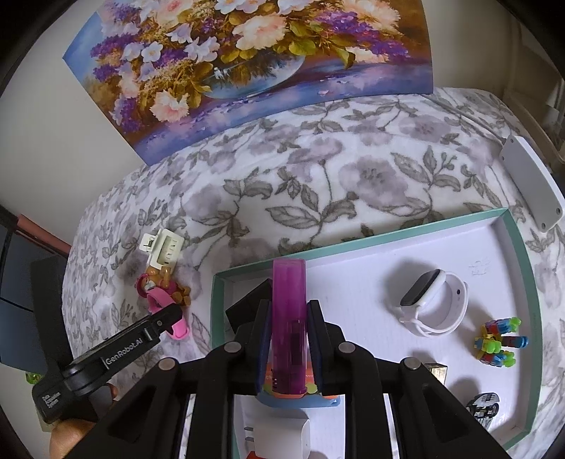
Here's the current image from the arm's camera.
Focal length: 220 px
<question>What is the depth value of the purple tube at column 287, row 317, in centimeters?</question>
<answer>10.4 centimeters</answer>
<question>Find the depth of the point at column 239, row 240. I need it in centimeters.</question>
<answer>23.3 centimeters</answer>
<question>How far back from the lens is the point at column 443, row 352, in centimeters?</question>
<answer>13.0 centimeters</answer>
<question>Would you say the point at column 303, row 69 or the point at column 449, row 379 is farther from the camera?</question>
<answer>The point at column 303, row 69</answer>
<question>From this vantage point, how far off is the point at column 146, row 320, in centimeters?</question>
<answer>13.1 centimeters</answer>
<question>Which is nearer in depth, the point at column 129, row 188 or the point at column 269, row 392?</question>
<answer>The point at column 269, row 392</answer>
